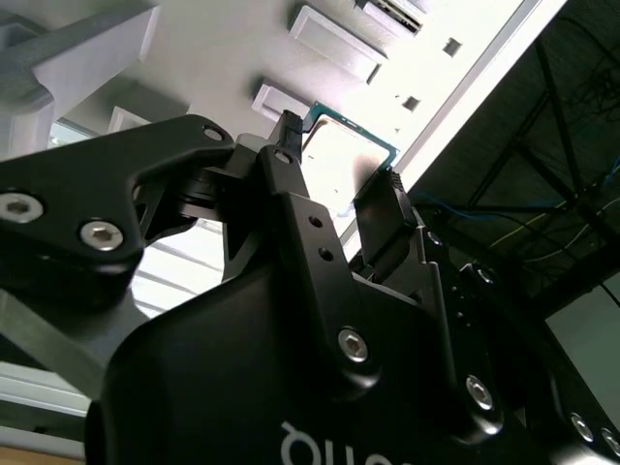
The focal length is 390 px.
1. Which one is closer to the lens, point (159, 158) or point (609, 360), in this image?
Point (159, 158).
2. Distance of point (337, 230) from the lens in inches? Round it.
Roughly 12 inches.
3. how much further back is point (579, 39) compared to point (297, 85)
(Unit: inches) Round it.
Roughly 30 inches.
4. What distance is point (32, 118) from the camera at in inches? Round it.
Roughly 4 inches.
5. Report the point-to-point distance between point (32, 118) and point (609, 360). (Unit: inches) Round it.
Roughly 52 inches.
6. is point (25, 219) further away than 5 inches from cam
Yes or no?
No.
